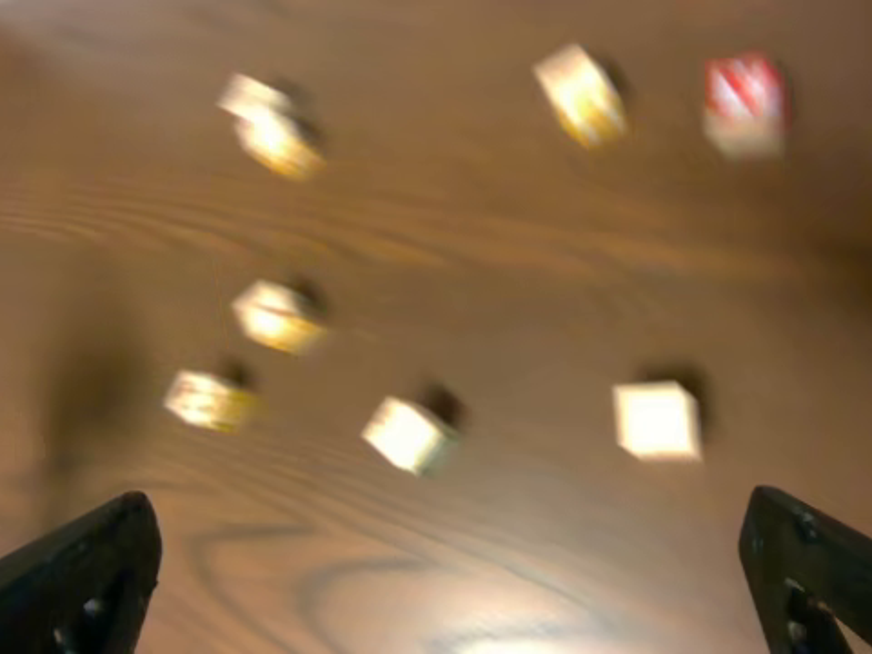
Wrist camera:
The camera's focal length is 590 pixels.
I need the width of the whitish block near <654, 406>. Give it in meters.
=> 0.035 meters
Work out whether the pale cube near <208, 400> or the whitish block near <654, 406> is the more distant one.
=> the pale cube
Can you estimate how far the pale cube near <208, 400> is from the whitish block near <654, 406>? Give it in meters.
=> 0.289 meters
